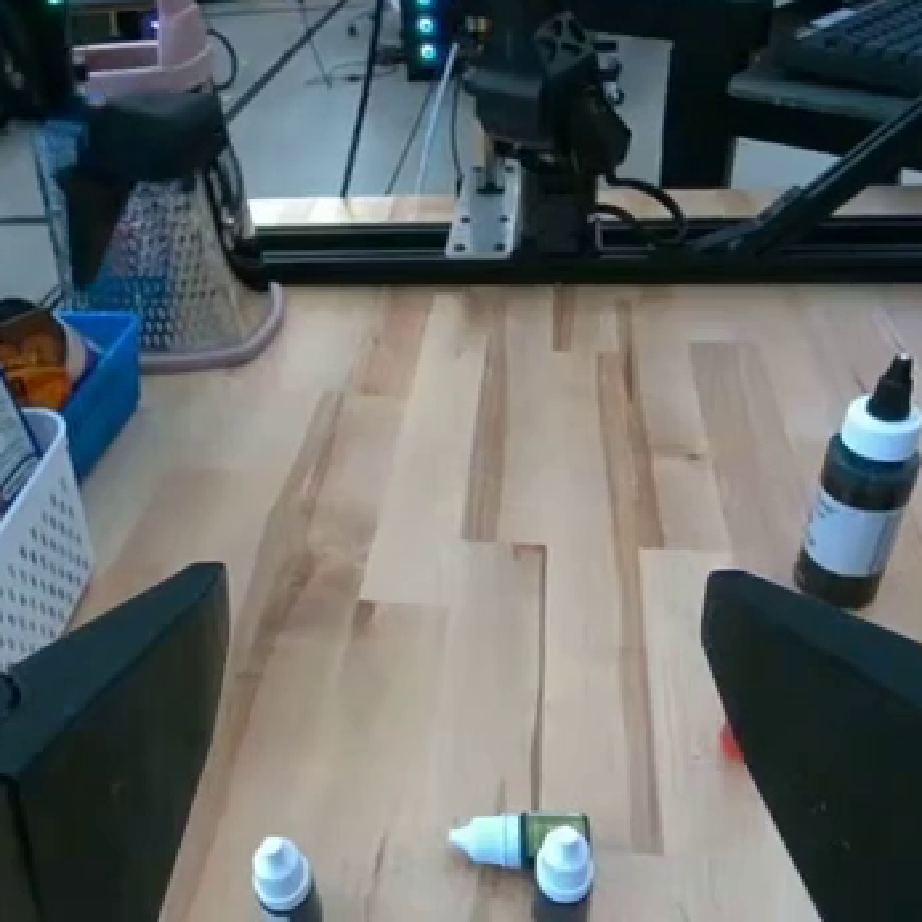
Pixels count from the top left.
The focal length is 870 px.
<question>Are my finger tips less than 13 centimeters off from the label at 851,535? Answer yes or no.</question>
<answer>No.</answer>
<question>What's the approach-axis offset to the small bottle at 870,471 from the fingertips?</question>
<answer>22.1 centimeters ahead.</answer>
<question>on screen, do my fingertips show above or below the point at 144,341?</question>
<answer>In the photo, the fingertips are below the point at 144,341.</answer>
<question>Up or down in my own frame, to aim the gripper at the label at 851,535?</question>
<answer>For pointing at the label at 851,535, the required vertical shift in the gripper frame is down.</answer>
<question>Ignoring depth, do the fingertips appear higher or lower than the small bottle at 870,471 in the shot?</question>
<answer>In the shot, the fingertips appear lower than the small bottle at 870,471.</answer>
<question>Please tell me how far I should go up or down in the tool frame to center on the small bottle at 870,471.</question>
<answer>Shift 6.8 centimeters down.</answer>
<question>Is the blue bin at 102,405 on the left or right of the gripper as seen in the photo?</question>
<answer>The blue bin? left.</answer>
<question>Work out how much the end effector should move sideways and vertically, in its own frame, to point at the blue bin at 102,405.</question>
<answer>Go 18.1 centimeters to the left and 9.2 centimeters down.</answer>
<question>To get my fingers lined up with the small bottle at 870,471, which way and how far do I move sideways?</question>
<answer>That's 17.9 centimeters to the right.</answer>
